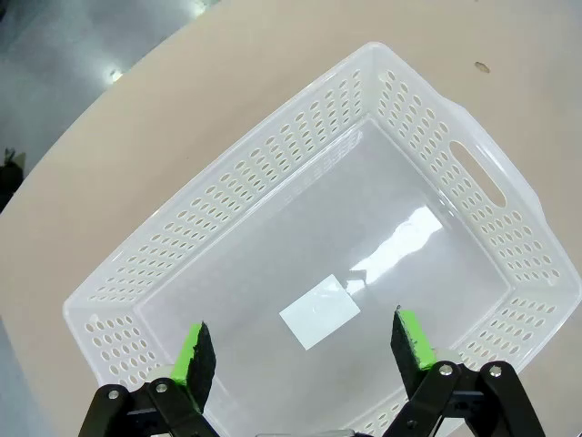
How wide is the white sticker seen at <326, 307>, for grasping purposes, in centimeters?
The white sticker seen at <326, 307>: about 5.0 cm.
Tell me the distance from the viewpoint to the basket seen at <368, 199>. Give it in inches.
That's 9.7 in.
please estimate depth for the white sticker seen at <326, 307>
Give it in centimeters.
Looks like 24.0 cm.
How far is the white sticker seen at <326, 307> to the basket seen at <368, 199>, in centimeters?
Just about 8.7 cm.
